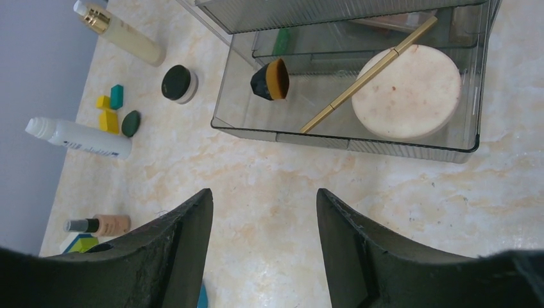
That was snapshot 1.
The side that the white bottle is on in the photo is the left.
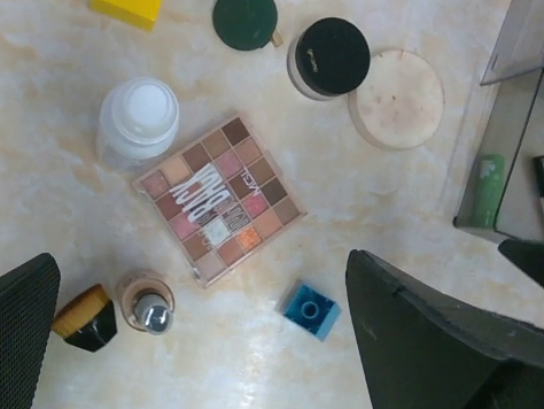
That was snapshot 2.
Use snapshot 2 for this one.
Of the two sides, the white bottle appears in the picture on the left.
